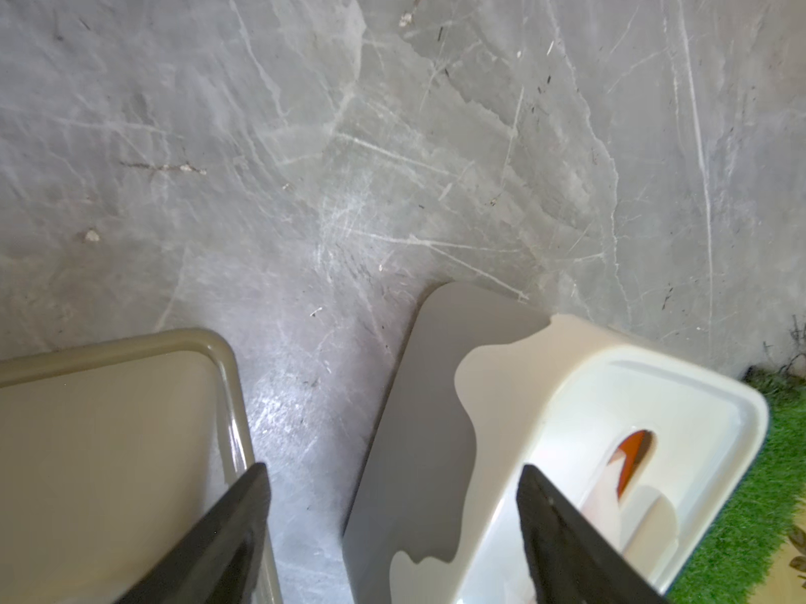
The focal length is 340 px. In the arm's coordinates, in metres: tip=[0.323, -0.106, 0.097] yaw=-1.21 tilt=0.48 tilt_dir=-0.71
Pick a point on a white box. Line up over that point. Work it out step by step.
White box: pixel (636, 396)
Spot straight below the gripper: (315, 353)
Error right in the picture ~ 0.114 m
Error up in the picture ~ -0.002 m
Picture right, in the arm's axes = (cos(yaw), sin(yaw)) = (cos(-1.21), sin(-1.21)) = (0.353, -0.936)
Picture up, in the arm's axes = (-sin(yaw), cos(yaw)) = (0.936, 0.353)
Move = error right * picture right + error up * picture up = 0.114 * (0.353, -0.936) + (-0.002) * (0.936, 0.353) = (0.038, -0.107) m
Target = tip + move = (0.323, -0.106) + (0.038, -0.107) = (0.361, -0.213) m
Length of the move = sqrt(0.038**2 + (-0.107)**2) = 0.114 m
Lined up before moving (within 0.02 m)? 0.114 >= 0.02, so no
